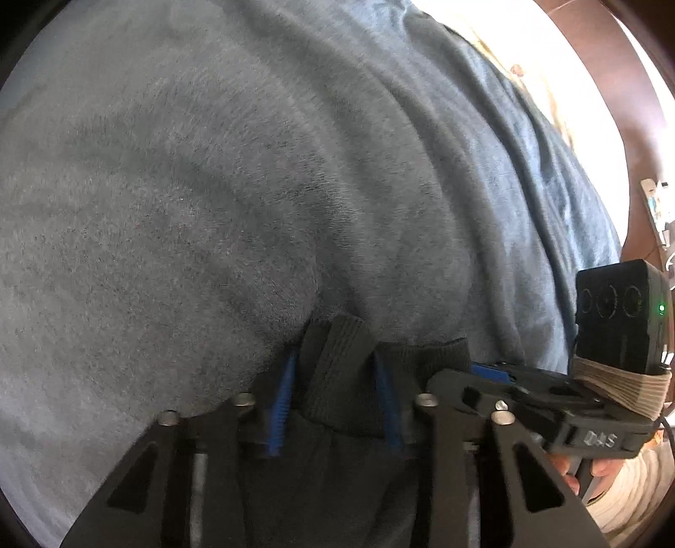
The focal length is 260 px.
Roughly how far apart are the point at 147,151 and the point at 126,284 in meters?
0.056

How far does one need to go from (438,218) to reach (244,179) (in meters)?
0.094

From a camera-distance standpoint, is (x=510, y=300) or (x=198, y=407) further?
(x=510, y=300)

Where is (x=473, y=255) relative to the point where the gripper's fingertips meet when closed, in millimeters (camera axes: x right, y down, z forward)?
(79, -52, 1)

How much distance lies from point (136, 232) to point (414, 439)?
0.119m

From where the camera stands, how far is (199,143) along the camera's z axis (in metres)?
0.086

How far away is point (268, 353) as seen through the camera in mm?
95

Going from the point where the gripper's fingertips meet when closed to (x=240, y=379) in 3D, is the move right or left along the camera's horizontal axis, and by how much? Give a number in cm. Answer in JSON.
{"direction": "left", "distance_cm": 3.4}

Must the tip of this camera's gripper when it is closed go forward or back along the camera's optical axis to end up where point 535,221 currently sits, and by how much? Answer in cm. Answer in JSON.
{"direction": "forward", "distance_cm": 4.6}

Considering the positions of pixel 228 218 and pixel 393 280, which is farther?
pixel 393 280

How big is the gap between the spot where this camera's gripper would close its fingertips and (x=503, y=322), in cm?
11.0

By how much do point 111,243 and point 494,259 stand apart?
0.646ft

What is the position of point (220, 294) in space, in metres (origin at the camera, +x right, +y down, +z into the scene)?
(-0.041, 0.003, 0.088)

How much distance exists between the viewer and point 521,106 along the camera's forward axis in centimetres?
18.5

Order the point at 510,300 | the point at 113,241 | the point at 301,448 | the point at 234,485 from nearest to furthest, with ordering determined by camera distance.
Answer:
the point at 234,485 → the point at 113,241 → the point at 301,448 → the point at 510,300

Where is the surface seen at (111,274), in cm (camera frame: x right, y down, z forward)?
(-8.4, -0.4, 7.2)

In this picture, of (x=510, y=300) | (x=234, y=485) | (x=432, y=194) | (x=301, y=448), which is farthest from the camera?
(x=510, y=300)

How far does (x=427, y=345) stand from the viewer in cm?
11.6

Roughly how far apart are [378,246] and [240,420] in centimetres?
8.6

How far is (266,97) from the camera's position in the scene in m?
0.096

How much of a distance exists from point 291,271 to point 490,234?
0.123 meters

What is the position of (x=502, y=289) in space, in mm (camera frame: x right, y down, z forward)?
(106, 2, 140)

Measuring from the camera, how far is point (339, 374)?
99 millimetres

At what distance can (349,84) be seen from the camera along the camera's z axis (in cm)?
11.0

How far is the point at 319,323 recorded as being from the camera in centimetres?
10.4

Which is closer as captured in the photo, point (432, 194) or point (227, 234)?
point (227, 234)

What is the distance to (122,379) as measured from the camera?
69mm
